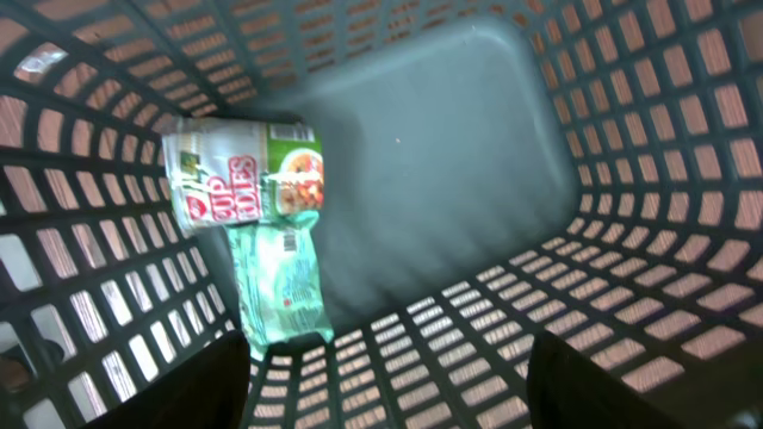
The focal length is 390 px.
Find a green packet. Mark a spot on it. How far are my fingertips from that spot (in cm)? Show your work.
Where the fingertips would meet: at (378, 352), depth ≈ 9.5 cm
Green packet: at (271, 246), depth ≈ 33.0 cm
Ahead = object depth - fingertip depth = 33.0 - 9.5 = 23.5 cm
Right of the fingertips ≈ -9.4 cm
Down from the fingertips ≈ -0.8 cm
Distance = sqrt(ahead^2 + right^2 + down^2) = sqrt(23.5^2 + (-9.4)^2 + (-0.8)^2) = 25.3 cm
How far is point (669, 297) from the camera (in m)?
0.238
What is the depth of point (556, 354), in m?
0.078
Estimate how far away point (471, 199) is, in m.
0.387
